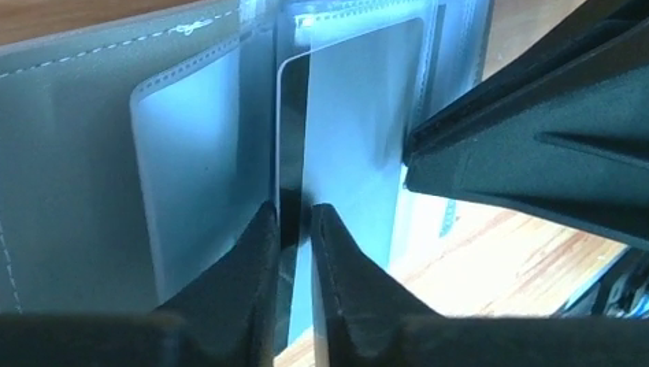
Which has more distance from the camera: pixel x=477, y=266 or pixel x=97, y=84?
Answer: pixel x=477, y=266
Which has more distance from the camera: pixel x=195, y=238 or pixel x=337, y=263?
Answer: pixel x=195, y=238
Which has more distance from the camera: pixel x=635, y=104 or pixel x=185, y=91?
Answer: pixel x=635, y=104
the camera and pixel x=494, y=136 more than 60 mm apart? Write 1 for yes and 0 for no.
Answer: 1
Distance between pixel x=195, y=238 and pixel x=477, y=266 please
Use millimeters.
Answer: 178
